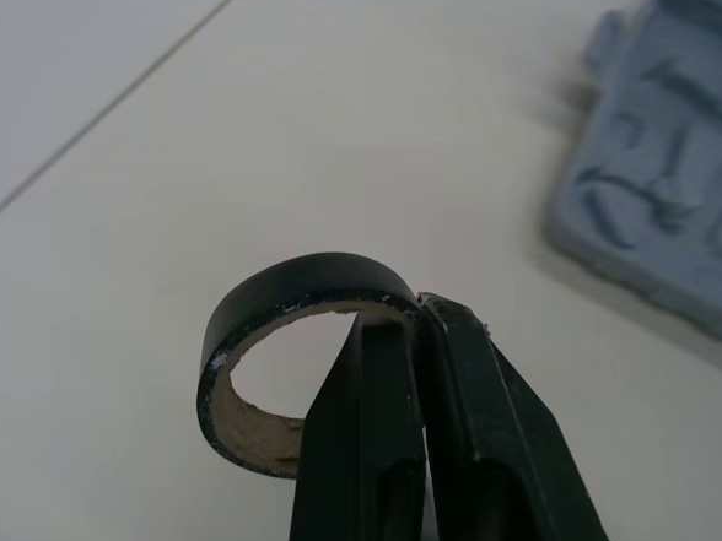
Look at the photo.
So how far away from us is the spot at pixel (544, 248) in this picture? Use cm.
18.5

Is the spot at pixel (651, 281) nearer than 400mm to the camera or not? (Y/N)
Y

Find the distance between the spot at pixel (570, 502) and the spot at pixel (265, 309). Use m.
0.046

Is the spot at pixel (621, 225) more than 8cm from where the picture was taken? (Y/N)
Y

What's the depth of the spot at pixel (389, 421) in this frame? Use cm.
6.2

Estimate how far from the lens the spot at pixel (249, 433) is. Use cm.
8.4

